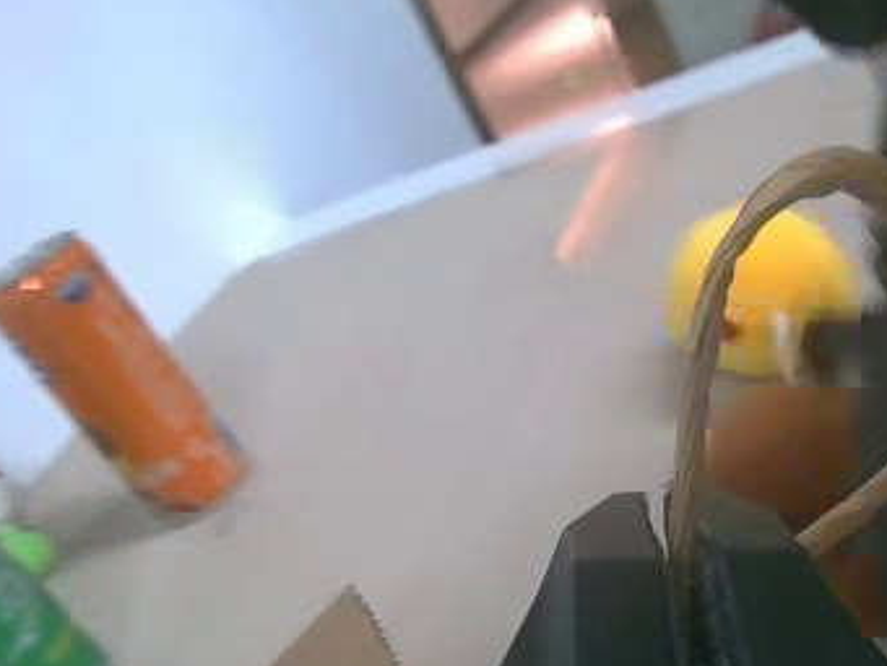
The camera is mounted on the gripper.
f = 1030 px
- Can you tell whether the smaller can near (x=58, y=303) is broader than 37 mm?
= Yep.
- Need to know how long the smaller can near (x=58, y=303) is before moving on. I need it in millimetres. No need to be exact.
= 140
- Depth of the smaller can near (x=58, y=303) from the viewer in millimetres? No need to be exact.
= 454
